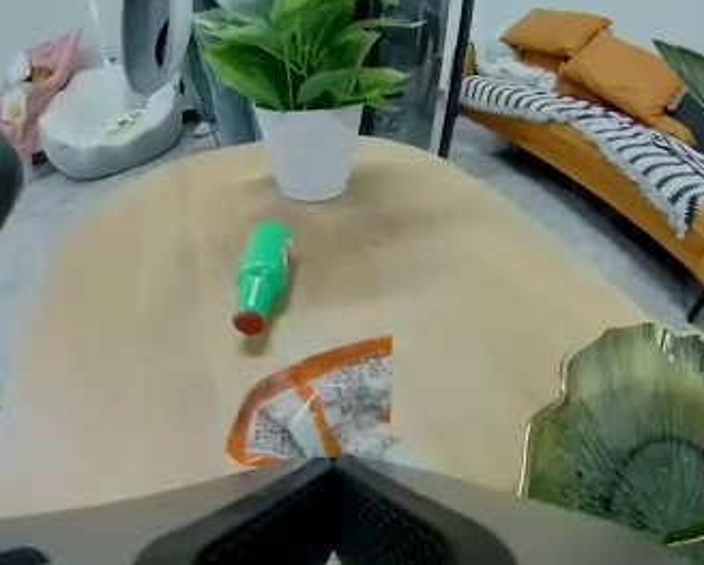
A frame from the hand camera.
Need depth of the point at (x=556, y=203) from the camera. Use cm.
It's roughly 132.1 centimetres from the lens.
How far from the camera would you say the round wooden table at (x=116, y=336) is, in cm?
Close to 20.5 centimetres.
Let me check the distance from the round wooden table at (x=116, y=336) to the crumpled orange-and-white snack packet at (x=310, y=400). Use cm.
I get 17.8 centimetres.
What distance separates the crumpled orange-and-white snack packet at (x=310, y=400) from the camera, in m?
0.121 metres, roughly.
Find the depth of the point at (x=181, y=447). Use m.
It's about 0.151 metres away.
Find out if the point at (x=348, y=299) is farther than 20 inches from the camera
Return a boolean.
False
